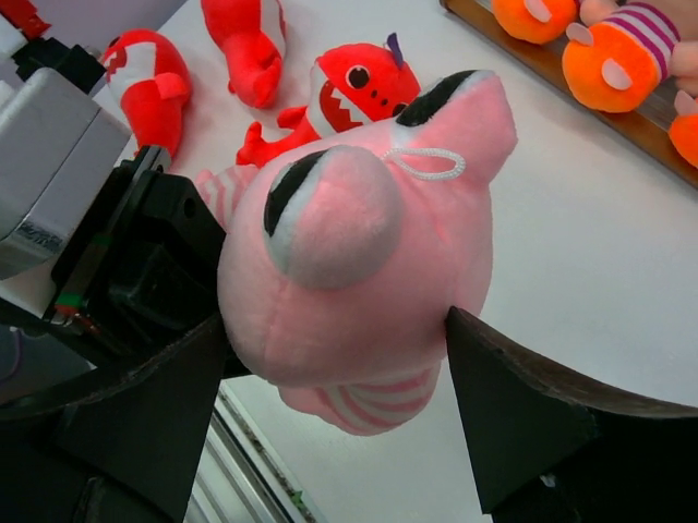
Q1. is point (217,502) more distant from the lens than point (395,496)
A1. No

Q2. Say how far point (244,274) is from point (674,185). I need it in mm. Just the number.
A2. 440

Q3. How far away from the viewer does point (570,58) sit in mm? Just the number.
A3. 383

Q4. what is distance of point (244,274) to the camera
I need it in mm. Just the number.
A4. 125

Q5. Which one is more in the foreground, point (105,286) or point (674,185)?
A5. point (105,286)

